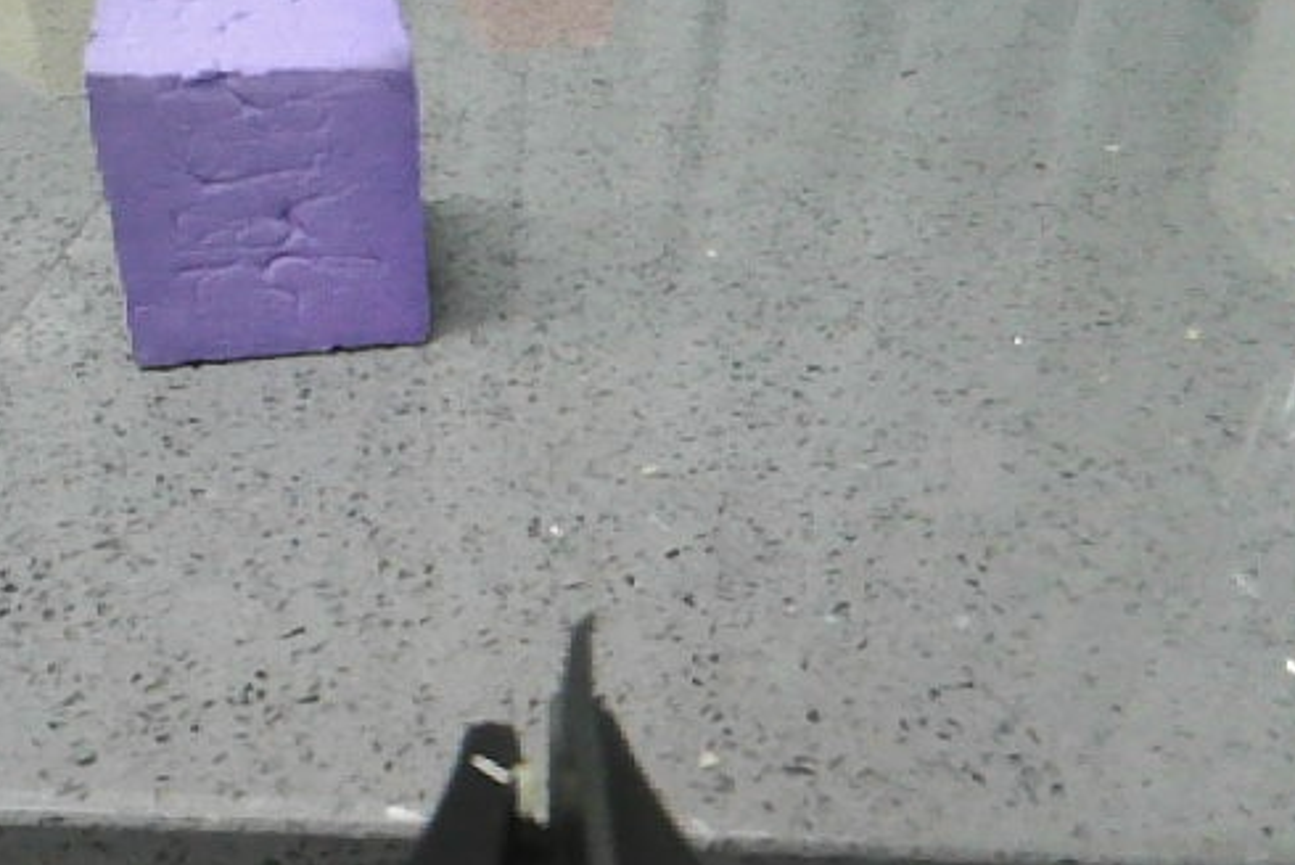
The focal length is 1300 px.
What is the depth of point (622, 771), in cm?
10.1
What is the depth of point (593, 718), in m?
0.106
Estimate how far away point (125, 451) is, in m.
0.238
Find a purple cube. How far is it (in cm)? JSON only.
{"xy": [249, 96], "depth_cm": 23.4}
